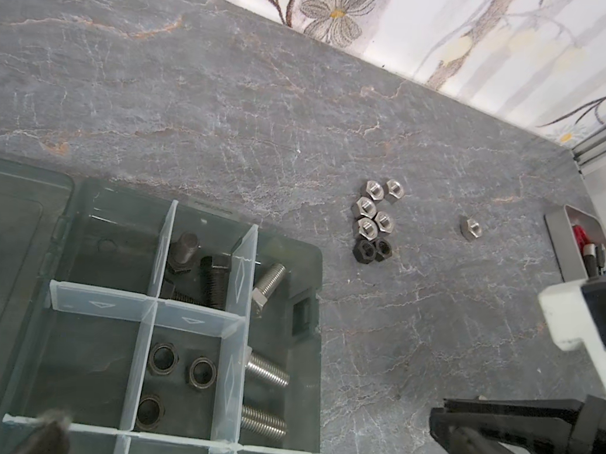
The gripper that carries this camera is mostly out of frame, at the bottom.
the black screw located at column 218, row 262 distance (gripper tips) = 23 centimetres
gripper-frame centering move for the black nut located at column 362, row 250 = Right 12 centimetres, down 13 centimetres
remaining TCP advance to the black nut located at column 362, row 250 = 30 centimetres
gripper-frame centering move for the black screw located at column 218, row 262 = Left 3 centimetres, down 8 centimetres
